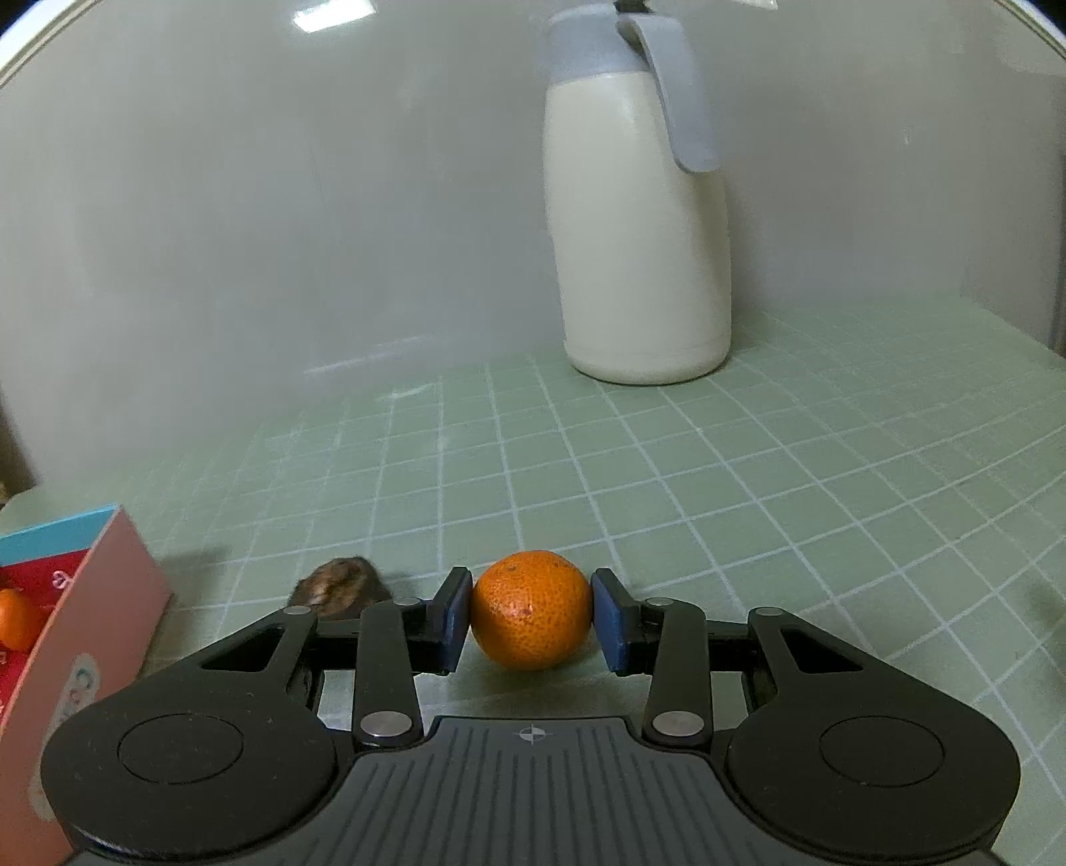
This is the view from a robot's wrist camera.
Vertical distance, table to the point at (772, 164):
14.5 cm
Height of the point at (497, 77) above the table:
23.6 cm
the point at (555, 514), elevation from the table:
0.0 cm
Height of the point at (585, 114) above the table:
17.9 cm
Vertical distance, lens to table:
14.4 cm
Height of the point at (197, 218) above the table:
18.9 cm
